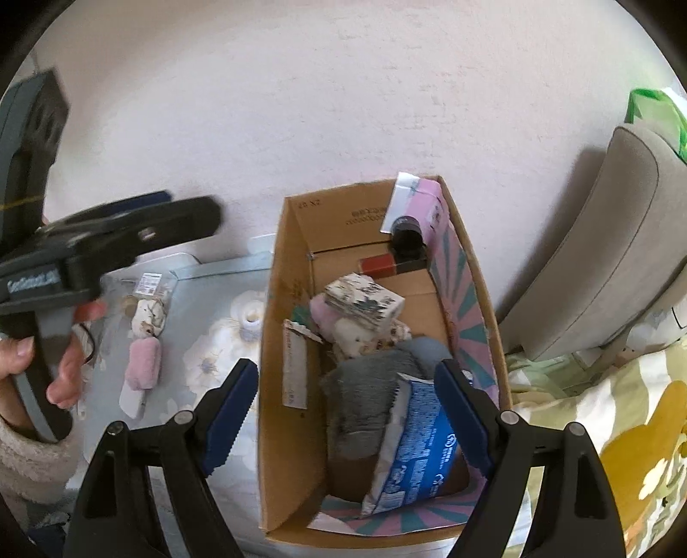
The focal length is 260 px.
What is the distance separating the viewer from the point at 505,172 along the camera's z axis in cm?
23.4

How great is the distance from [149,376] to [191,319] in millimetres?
105

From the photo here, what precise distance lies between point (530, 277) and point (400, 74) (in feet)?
1.33

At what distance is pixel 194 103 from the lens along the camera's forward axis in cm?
17.3

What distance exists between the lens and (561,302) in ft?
0.91

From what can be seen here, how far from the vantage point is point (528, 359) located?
0.38m

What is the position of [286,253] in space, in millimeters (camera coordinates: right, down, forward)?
(-53, -36, 242)

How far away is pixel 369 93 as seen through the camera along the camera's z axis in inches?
7.12

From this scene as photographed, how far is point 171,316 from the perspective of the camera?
34.2 cm

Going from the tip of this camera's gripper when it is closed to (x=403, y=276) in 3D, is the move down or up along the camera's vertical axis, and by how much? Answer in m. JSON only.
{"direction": "up", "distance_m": 0.054}

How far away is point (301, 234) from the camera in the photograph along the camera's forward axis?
0.960 feet

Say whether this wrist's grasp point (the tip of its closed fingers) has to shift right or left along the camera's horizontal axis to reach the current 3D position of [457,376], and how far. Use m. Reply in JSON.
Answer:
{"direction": "right", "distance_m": 0.044}

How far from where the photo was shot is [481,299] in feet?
0.57

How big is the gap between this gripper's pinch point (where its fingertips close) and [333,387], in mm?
67

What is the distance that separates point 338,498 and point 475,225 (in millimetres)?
344

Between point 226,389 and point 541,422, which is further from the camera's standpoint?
point 541,422

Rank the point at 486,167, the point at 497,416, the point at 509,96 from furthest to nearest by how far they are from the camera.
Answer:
the point at 486,167 > the point at 509,96 > the point at 497,416

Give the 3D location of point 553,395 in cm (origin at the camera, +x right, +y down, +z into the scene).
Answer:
(35.0, 17.2, 31.1)

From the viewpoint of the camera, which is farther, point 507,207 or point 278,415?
point 507,207

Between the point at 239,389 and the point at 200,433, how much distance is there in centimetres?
2.8

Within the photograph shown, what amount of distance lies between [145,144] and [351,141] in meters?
0.23

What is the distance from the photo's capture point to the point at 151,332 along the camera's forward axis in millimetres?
311

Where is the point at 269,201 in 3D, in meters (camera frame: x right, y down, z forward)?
(-0.085, -0.105, 0.286)

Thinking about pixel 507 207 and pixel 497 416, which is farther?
pixel 507 207

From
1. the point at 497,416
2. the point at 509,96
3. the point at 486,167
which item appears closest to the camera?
the point at 497,416

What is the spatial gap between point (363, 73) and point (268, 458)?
11.81 inches

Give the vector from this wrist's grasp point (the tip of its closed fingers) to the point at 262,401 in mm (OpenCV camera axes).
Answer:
(-55, 36, 31)
